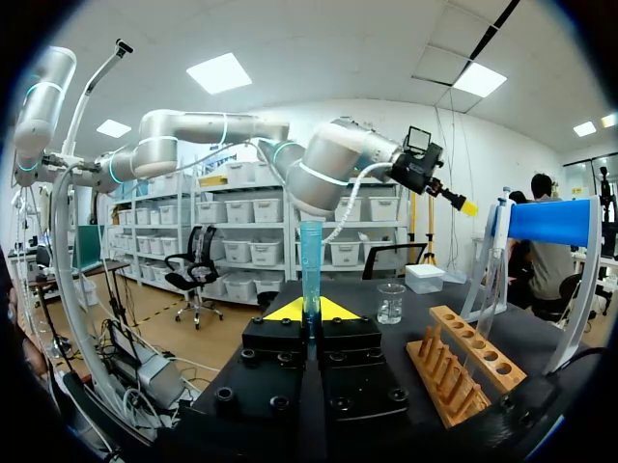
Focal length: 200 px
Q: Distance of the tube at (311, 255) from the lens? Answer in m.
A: 0.09 m.
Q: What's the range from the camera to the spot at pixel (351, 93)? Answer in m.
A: 2.22 m.
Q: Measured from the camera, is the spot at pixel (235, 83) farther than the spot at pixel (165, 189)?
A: No.
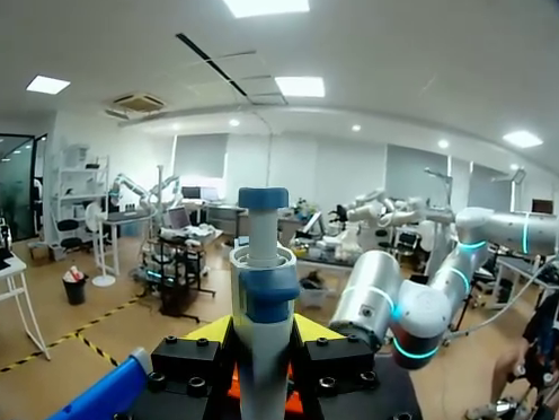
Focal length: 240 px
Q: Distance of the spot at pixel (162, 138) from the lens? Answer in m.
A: 5.76 m.
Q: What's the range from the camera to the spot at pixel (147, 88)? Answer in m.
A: 2.76 m.
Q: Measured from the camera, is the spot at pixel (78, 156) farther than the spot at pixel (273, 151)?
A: No.
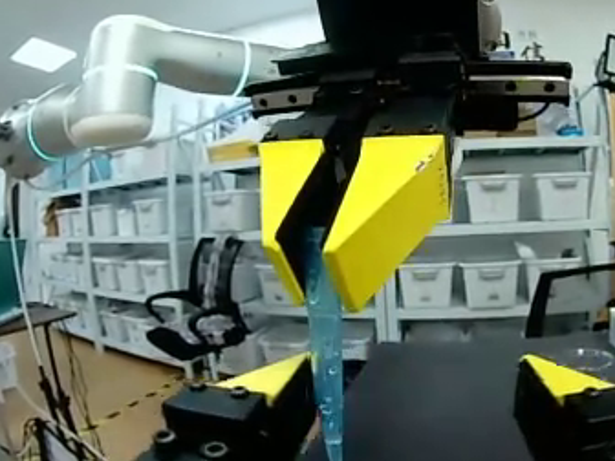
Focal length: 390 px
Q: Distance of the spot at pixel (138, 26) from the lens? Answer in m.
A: 0.46 m.
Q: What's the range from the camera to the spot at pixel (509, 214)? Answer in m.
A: 1.66 m.
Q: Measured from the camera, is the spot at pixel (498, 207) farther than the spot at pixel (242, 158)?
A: No.
